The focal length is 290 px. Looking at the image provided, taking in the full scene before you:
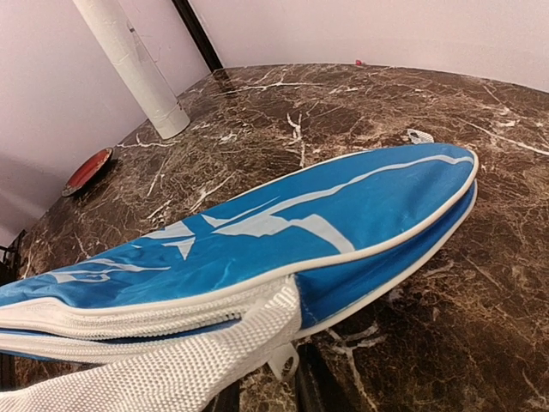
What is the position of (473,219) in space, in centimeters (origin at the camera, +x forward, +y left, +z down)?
(18.2, -15.4, 0.9)

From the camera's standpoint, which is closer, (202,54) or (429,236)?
(429,236)

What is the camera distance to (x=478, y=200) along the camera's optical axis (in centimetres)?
19.1

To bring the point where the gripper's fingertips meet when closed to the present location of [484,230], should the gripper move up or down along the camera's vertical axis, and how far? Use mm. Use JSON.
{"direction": "up", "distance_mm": 35}

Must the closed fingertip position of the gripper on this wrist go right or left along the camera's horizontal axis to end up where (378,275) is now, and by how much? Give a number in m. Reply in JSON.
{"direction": "right", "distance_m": 0.035}

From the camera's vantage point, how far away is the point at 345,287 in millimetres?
85

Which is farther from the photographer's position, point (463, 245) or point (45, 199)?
point (45, 199)

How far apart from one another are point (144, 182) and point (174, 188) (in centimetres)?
8.7

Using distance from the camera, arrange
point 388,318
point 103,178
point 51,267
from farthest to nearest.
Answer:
point 103,178 > point 51,267 > point 388,318

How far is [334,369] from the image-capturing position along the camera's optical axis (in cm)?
15.7

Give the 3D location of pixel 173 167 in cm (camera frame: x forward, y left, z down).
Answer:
(42.7, 14.0, -5.9)

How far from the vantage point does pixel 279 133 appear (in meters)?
0.370

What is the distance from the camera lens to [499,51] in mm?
269

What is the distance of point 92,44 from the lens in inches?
22.69

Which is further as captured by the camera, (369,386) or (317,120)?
(317,120)

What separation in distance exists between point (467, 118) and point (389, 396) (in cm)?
27.6

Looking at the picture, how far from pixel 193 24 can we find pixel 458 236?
82.7 cm

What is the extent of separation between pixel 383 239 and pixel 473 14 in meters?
0.395

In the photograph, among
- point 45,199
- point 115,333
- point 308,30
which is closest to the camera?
point 115,333

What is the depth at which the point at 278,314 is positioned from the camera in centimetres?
7.2

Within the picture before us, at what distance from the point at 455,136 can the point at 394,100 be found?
0.104 metres

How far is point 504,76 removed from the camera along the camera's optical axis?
0.286 metres

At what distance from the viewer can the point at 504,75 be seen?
0.936 ft

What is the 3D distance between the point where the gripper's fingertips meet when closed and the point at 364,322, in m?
0.101

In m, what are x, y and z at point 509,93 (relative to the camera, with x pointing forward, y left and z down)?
(0.252, -0.292, -0.135)

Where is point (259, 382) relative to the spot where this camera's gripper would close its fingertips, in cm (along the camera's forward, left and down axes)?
(7.4, 0.5, 6.2)

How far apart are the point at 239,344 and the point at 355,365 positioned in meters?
0.124
